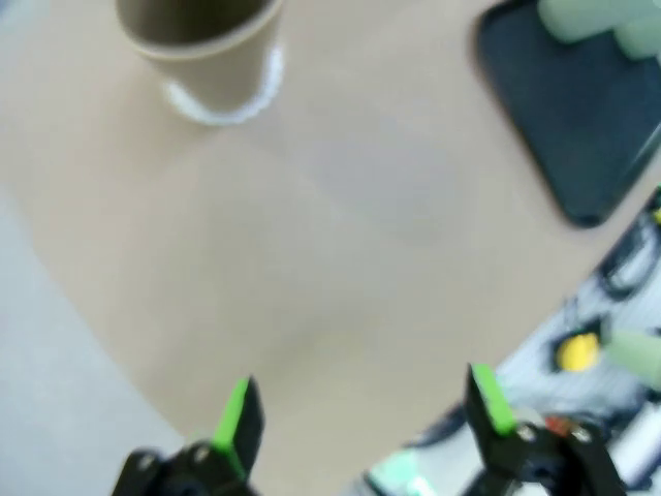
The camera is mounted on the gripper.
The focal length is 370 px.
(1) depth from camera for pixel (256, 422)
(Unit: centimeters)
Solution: 13.4
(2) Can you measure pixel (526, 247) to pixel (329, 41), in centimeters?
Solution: 27.2
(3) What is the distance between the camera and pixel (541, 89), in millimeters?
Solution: 328
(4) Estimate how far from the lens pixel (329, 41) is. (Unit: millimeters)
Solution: 295
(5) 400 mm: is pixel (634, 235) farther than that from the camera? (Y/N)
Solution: Y
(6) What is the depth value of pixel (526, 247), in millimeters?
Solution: 348
